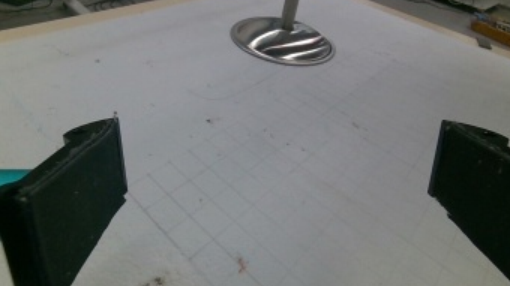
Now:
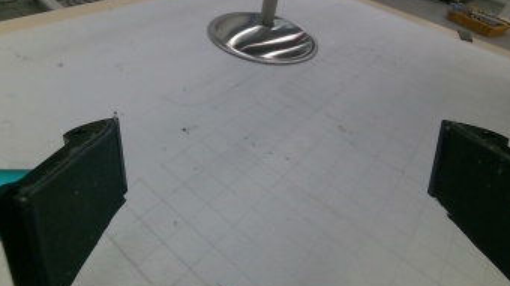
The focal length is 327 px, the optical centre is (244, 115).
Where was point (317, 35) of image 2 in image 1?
[335, 39]
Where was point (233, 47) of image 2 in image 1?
[254, 48]
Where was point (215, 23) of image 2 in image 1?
[237, 26]
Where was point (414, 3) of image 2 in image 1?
[436, 13]
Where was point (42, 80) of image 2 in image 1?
[82, 73]
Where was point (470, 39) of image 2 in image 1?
[489, 47]
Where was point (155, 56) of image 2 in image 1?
[182, 55]
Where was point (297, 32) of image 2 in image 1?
[316, 36]
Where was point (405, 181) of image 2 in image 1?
[415, 175]
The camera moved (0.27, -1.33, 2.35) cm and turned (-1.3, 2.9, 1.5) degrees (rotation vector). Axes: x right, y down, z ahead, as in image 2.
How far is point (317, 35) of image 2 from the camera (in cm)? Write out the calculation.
Same point in image 1: (335, 39)
Lens distortion: small
Corrected for the turn = (335, 39) rotated by (1.3, -2.9, -1.5) degrees = (316, 30)
Parallax in y = 30 - 35 = -5 px, too small to triangulate
Depth by eye ≈ 47.8 cm
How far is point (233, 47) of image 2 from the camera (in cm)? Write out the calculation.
Same point in image 1: (254, 48)
Lens distortion: small
Corrected for the turn = (254, 48) rotated by (1.3, -2.9, -1.5) degrees = (236, 40)
Parallax in y = 40 - 47 = -7 px, too small to triangulate
Depth by eye ≈ 40.0 cm
